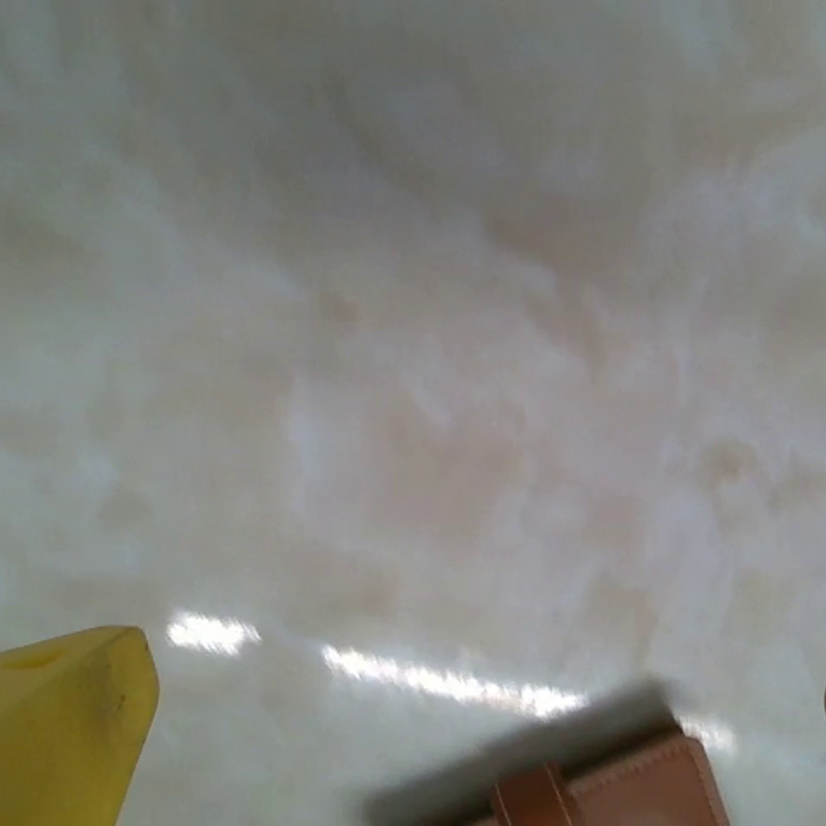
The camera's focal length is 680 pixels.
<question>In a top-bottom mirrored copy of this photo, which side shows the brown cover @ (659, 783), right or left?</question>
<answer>right</answer>
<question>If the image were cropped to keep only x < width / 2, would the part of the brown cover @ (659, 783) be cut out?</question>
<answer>yes</answer>
